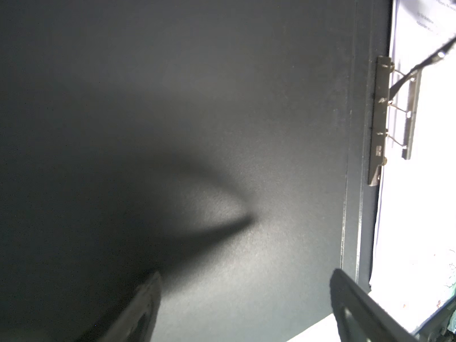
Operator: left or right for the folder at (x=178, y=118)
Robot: Left
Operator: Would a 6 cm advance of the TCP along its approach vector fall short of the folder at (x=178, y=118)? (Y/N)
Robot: N
